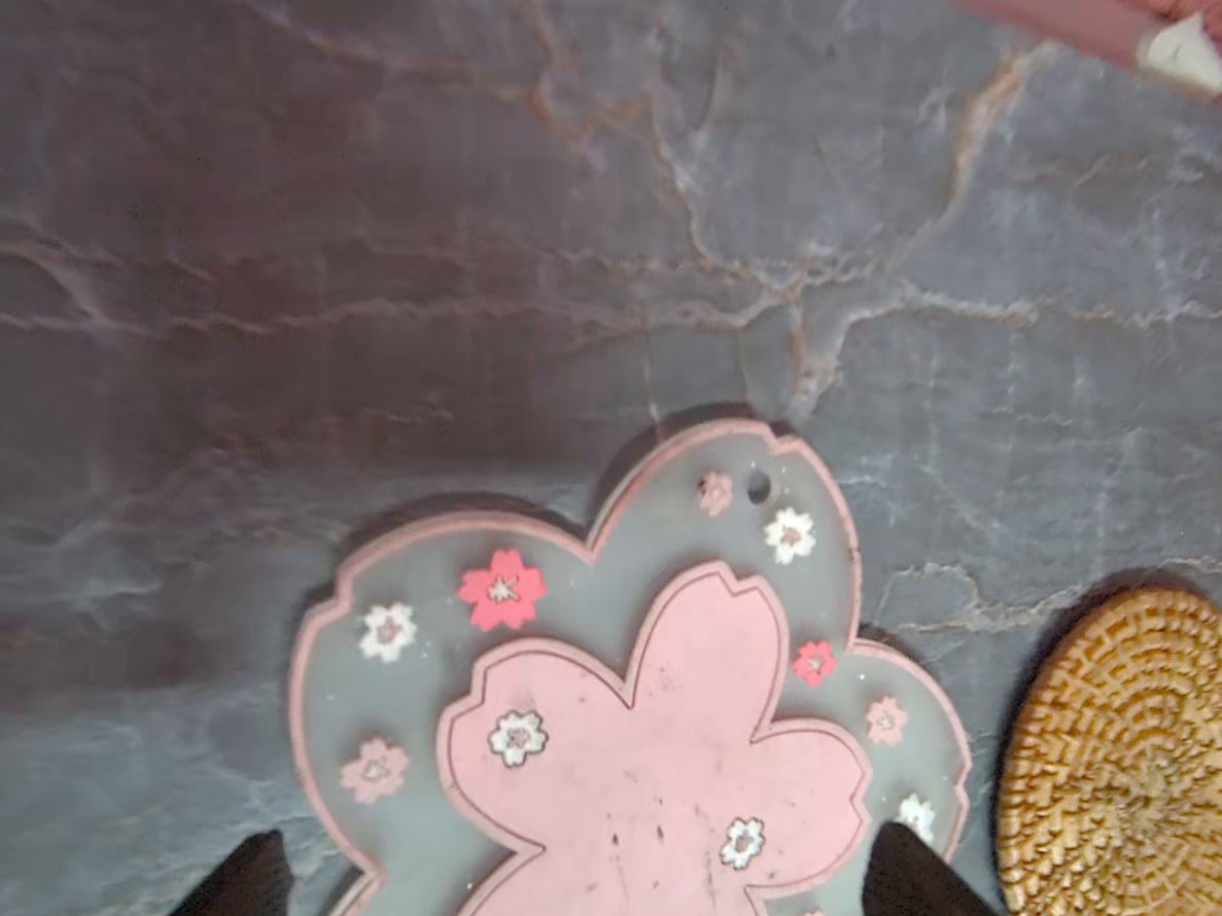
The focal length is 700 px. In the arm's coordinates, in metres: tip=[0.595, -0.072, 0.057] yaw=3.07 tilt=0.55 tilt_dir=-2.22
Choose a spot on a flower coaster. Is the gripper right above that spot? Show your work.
Flower coaster: at (624, 798)
Where the gripper would land: (502, 753)
Error right in the picture ≈ 0.025 m
Error up in the picture ≈ -0.012 m
Picture right, in the arm's axes = (cos(yaw), sin(yaw)) = (cos(3.07), sin(3.07)) = (-0.997, 0.072)
Picture up, in the arm's axes = (-sin(yaw), cos(yaw)) = (-0.072, -0.997)
Move = error right × picture right + error up × picture up = 0.025 × (-0.997, 0.072) + (-0.012) × (-0.072, -0.997) = (-0.024, 0.014) m
Target = tip + move = (0.595, -0.072) + (-0.024, 0.014) = (0.571, -0.058) m
Length of the move = √((-0.024)² + 0.014²) = 0.028 m
Lined up (within 0.02 m)? 0.028 ≥ 0.02, so no
